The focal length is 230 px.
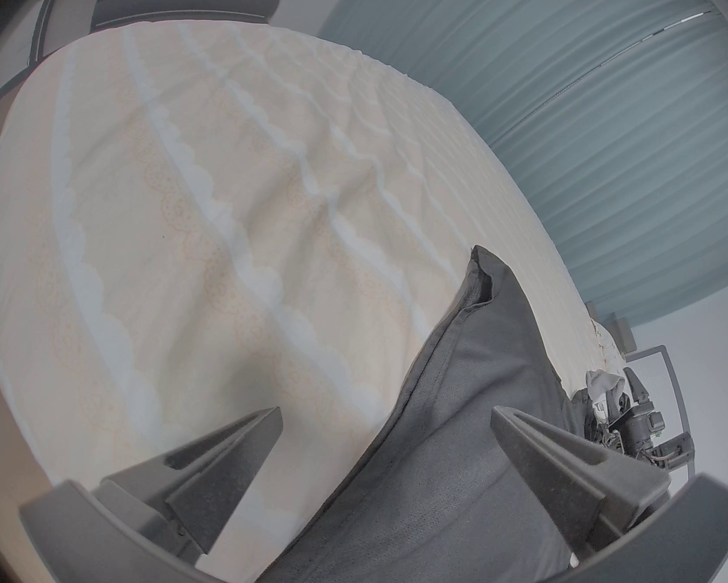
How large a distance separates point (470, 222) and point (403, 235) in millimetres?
166

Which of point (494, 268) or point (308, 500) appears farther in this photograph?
point (494, 268)

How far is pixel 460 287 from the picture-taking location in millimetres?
219

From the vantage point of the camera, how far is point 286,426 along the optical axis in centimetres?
9.3

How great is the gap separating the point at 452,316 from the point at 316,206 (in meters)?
0.140

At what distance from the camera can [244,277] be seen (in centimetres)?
10.9

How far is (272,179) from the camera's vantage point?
0.463ft

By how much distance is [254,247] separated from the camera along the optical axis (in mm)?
118

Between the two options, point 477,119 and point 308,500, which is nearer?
point 308,500

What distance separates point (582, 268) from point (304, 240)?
1.858 m

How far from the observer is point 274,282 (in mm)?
118

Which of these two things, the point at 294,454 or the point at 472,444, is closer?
the point at 294,454

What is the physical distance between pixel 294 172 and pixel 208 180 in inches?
2.38

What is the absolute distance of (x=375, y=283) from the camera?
15.6cm

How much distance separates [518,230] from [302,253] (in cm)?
58.2

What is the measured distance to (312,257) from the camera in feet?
0.450

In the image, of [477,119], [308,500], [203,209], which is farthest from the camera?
[477,119]

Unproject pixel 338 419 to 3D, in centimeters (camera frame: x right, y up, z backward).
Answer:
(-1.4, -6.6, -10.7)

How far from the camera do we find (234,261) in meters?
0.109

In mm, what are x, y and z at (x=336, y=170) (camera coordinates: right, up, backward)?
(-24, 102, -181)

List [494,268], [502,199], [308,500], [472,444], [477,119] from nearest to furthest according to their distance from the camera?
[308,500] → [472,444] → [494,268] → [502,199] → [477,119]

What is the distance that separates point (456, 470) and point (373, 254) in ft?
0.550

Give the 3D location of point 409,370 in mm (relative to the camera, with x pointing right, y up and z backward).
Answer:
(30, -52, -144)
